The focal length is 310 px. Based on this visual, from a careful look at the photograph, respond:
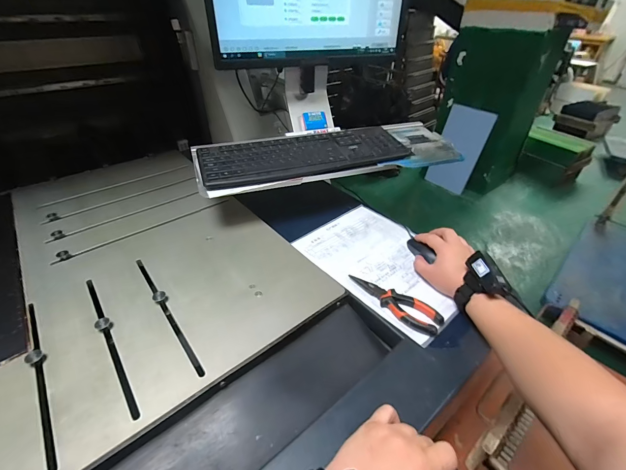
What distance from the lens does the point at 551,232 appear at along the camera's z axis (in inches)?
82.69

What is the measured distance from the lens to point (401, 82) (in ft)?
8.107

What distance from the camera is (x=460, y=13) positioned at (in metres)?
2.185

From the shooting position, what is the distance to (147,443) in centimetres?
34.6

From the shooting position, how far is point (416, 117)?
2598mm

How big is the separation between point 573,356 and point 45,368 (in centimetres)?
61.9

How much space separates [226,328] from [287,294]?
0.347 ft

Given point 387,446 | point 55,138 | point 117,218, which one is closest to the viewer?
point 387,446

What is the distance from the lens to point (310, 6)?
630mm

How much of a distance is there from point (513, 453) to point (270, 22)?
977 millimetres

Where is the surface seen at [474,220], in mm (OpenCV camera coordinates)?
(1122, -101, 2146)

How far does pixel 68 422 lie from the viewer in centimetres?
34.7

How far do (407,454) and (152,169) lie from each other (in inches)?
34.81

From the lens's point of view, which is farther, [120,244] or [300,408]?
[120,244]

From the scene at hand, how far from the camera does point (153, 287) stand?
1.653 ft

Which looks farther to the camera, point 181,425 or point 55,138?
point 55,138

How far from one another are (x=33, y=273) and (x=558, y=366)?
2.514ft

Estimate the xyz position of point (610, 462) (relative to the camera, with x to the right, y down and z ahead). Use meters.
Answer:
(0.252, 0.192, 0.260)

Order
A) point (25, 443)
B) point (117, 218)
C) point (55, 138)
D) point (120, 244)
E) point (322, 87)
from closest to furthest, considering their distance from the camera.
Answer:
point (25, 443) → point (120, 244) → point (117, 218) → point (322, 87) → point (55, 138)

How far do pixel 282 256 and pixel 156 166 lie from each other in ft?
1.810

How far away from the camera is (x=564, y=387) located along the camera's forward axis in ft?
1.026

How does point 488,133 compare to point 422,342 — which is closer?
point 422,342

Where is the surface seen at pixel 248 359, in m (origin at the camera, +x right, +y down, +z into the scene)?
(-0.086, 0.166, 0.411)
